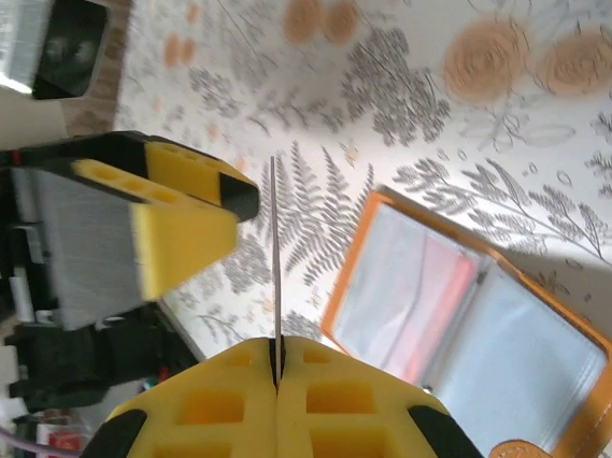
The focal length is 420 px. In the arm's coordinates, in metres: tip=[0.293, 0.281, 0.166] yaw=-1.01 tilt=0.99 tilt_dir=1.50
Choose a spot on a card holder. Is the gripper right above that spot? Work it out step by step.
Card holder: pixel (429, 306)
Spot straight below the gripper: (523, 293)
Error right in the image ≈ -0.047 m
Error up in the image ≈ -0.012 m
Image right, in the arm's axes = (cos(yaw), sin(yaw)) = (cos(-1.01), sin(-1.01)) = (0.532, -0.847)
Image up, in the arm's axes = (-sin(yaw), cos(yaw)) = (0.847, 0.532)
Move = error right × image right + error up × image up = -0.047 × (0.532, -0.847) + (-0.012) × (0.847, 0.532) = (-0.035, 0.033) m
Goal = tip + move = (0.293, 0.281) + (-0.035, 0.033) = (0.258, 0.314) m
Length of the move = √((-0.035)² + 0.033²) = 0.048 m
Lined up (within 0.02 m)? 0.048 ≥ 0.02, so no
